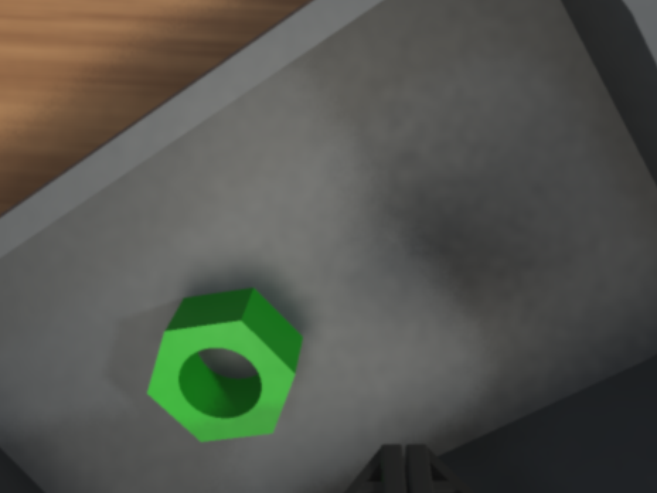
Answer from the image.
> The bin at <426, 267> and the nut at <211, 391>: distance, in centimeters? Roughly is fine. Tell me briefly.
The vector from the bin at <426, 267> to the nut at <211, 391> has a length of 8cm.
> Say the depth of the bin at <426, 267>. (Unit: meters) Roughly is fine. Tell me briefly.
Seen from the camera, the bin at <426, 267> lies at a depth of 0.21m.
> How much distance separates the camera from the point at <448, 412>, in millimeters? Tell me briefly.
Along the camera's viewing axis, the point at <448, 412> is 228mm out.
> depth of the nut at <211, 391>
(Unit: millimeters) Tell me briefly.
The distance between the lens and the nut at <211, 391> is 220mm.
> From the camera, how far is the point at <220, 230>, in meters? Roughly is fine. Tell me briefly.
The point at <220, 230> lies at roughly 0.21m from the camera.
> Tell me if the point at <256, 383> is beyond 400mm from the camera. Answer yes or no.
no
